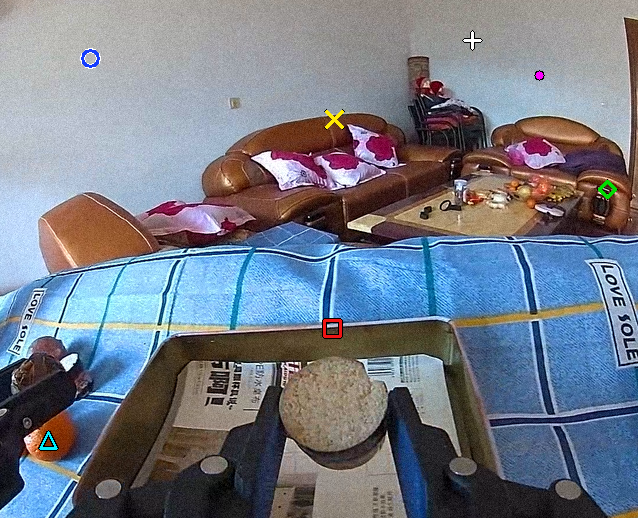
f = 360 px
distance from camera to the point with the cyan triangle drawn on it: 0.18m.
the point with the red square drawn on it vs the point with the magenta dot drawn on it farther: The point with the magenta dot drawn on it.
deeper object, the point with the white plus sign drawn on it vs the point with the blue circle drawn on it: The point with the white plus sign drawn on it.
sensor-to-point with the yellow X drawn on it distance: 3.00m.
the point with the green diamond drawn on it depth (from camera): 2.13m.
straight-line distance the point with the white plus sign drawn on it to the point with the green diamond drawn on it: 2.35m.
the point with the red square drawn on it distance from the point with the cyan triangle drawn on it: 0.23m.
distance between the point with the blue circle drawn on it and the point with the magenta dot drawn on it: 4.04m.
